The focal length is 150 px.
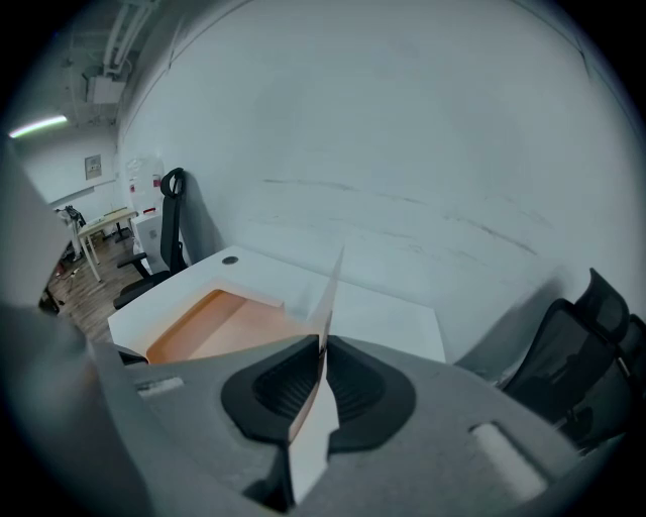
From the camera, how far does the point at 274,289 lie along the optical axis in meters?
0.470

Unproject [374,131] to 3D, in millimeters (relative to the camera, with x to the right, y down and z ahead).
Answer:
(136, -336, 325)

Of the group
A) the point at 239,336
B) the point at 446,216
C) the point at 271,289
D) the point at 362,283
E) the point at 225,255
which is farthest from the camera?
the point at 225,255

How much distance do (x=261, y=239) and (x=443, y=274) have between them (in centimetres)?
69.2

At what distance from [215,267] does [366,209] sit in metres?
0.585

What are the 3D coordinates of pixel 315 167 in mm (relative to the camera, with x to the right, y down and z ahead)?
(-26, -278, 424)

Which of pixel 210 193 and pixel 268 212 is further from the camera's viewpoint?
pixel 210 193

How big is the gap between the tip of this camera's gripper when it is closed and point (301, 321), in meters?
0.296

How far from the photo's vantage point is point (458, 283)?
1.304ft

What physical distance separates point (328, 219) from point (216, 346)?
18.28 inches

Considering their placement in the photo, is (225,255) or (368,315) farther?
(225,255)

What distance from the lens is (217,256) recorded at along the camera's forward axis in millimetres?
579

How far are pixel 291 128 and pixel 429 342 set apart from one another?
75.6cm

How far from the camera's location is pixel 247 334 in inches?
12.49

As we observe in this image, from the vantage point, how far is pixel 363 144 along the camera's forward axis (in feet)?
1.152

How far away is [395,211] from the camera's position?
1.300 ft

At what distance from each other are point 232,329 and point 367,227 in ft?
1.516

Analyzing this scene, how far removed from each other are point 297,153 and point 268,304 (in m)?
0.449

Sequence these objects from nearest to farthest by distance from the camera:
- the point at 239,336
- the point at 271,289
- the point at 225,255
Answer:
1. the point at 239,336
2. the point at 271,289
3. the point at 225,255

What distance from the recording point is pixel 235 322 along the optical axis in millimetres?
336

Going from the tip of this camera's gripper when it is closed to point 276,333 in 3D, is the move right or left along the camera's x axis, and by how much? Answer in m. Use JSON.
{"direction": "left", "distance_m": 0.107}

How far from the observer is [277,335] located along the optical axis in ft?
1.077

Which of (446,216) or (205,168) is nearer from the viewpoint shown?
(446,216)

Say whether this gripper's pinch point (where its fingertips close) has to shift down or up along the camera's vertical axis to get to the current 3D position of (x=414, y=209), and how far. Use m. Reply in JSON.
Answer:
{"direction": "up", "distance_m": 0.187}

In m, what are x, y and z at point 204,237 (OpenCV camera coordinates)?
(-0.747, -0.126, 0.803)

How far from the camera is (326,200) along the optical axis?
1.498ft

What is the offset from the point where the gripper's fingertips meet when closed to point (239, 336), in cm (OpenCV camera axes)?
(-19.2, 13.3, 20.2)
